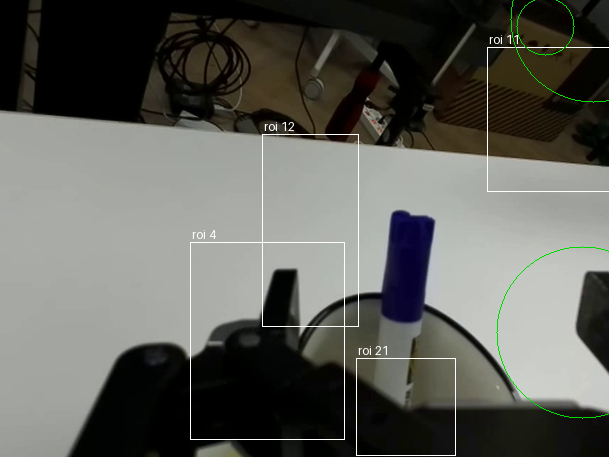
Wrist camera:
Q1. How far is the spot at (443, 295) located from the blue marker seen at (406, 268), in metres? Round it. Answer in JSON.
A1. {"result_m": 0.17}

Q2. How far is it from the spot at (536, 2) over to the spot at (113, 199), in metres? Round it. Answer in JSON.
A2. {"result_m": 2.21}

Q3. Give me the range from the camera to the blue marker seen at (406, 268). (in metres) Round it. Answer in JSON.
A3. {"result_m": 0.18}

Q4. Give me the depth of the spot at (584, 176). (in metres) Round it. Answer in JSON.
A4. {"result_m": 0.57}

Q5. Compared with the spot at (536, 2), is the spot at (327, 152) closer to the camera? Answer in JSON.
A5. {"result": true}

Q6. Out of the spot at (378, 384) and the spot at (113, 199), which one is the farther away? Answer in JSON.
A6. {"result": "spot at (113, 199)"}

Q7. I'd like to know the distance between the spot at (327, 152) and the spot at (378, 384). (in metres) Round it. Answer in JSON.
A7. {"result_m": 0.23}

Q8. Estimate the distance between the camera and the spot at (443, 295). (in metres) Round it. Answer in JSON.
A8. {"result_m": 0.35}

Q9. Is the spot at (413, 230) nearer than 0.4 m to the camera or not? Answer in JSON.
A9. {"result": true}

